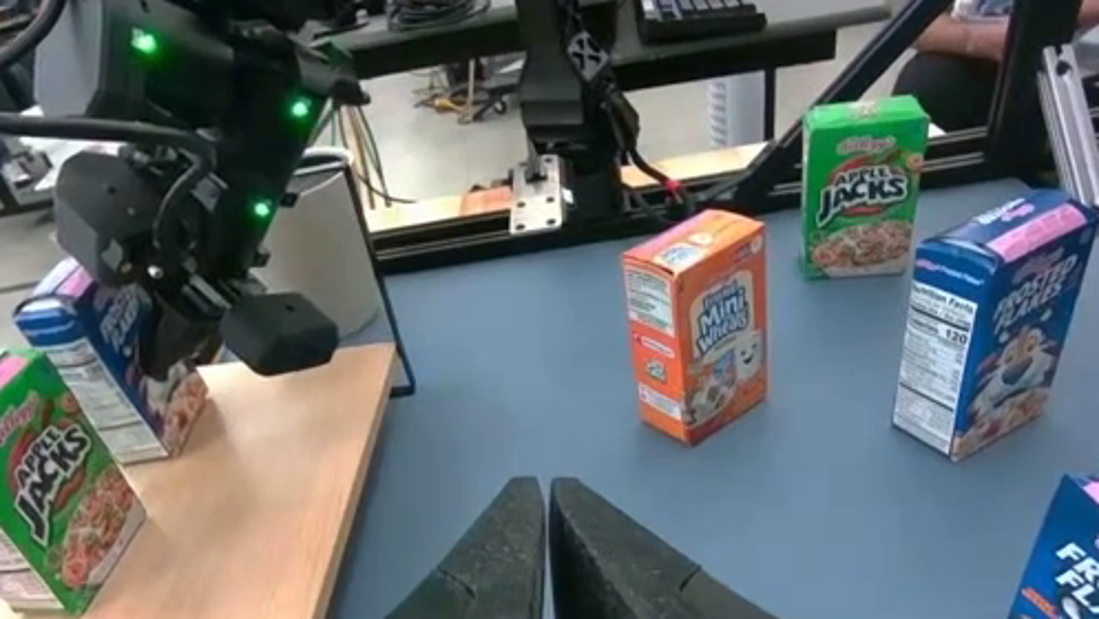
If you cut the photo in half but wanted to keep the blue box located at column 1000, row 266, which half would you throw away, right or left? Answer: Left
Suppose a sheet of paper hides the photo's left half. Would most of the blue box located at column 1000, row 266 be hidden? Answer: No
